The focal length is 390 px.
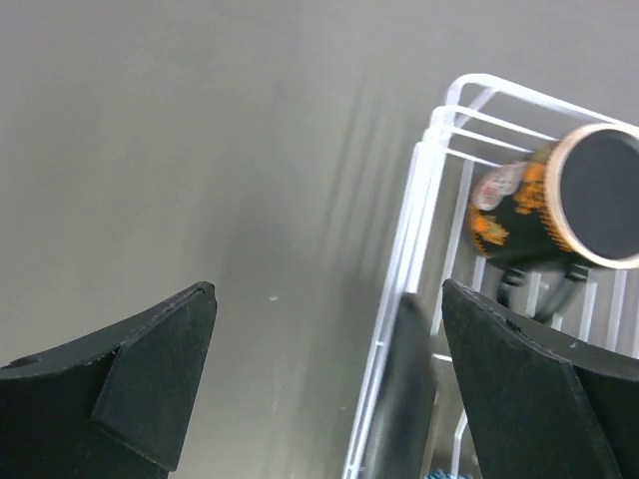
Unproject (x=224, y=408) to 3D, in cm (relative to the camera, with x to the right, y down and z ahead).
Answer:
(-8.9, 14.9, 34.2)

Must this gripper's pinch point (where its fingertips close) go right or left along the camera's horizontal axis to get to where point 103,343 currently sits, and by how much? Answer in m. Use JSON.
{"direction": "left", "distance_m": 0.051}

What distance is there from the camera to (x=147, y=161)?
0.350 m

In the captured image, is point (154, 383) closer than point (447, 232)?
Yes

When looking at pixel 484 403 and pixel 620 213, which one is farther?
pixel 620 213

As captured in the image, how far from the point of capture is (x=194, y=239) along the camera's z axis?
351 millimetres

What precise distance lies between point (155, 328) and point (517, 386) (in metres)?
0.089

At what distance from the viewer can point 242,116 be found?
367 millimetres

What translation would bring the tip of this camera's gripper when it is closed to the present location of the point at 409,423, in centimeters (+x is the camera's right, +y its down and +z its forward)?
(4.1, 7.0, 4.0)

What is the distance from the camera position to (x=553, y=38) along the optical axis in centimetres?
42.7

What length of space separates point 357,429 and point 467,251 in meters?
0.200

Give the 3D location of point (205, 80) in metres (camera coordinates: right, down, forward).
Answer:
(-0.112, -0.150, 0.364)

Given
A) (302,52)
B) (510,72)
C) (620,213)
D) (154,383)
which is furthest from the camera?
(510,72)

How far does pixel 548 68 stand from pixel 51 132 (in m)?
0.502

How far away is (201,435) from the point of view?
0.337m

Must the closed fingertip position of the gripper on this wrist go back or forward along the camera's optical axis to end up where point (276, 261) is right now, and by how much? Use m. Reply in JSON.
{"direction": "forward", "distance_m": 0.211}

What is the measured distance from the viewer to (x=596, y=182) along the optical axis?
10.45 inches

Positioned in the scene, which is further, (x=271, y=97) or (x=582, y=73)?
(x=582, y=73)

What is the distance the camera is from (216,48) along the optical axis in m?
0.368

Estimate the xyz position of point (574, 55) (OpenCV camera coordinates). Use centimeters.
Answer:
(27.8, -20.6, 42.9)

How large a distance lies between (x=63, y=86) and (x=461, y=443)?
0.496 m

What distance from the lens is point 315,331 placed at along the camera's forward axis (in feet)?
1.180

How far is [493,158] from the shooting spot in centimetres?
40.2

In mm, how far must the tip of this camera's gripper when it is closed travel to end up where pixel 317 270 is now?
216

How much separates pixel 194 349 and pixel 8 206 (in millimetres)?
311

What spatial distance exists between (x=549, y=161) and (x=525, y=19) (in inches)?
10.13

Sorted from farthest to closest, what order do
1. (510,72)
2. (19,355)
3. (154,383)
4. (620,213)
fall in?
(510,72) → (19,355) → (620,213) → (154,383)
